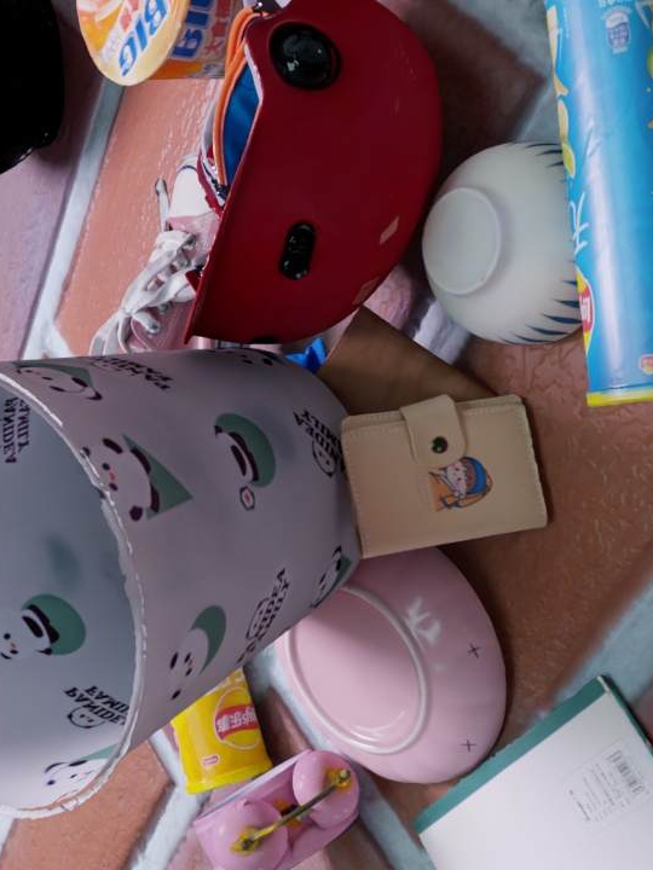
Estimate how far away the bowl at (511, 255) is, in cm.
62.7
